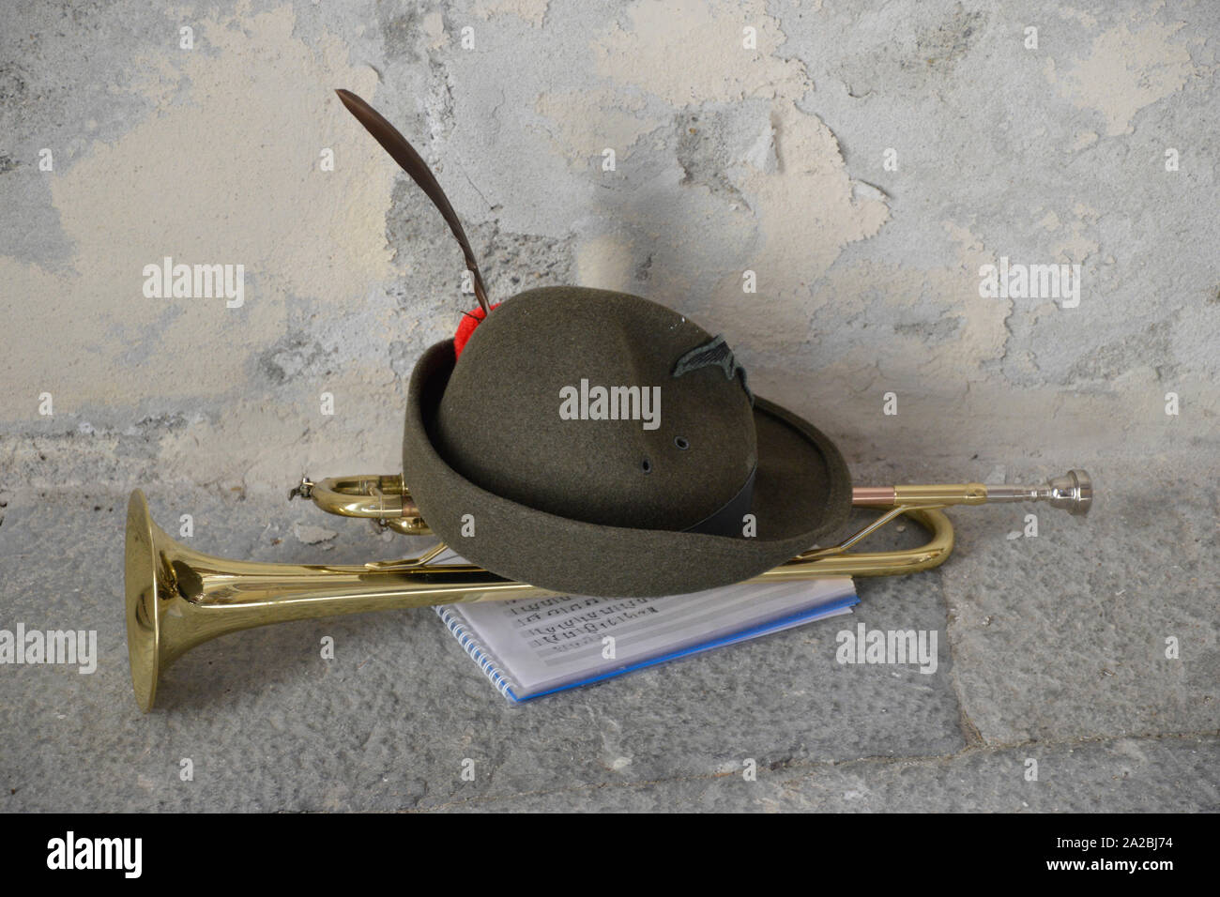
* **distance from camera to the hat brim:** 75.1 centimetres
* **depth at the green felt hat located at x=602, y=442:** 76.1 centimetres
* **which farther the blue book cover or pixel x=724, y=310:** pixel x=724, y=310
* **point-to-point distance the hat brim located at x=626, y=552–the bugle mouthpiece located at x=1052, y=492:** 32.2 centimetres
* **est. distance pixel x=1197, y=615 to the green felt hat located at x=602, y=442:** 37.8 centimetres
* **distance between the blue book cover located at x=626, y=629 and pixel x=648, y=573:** 8.6 centimetres
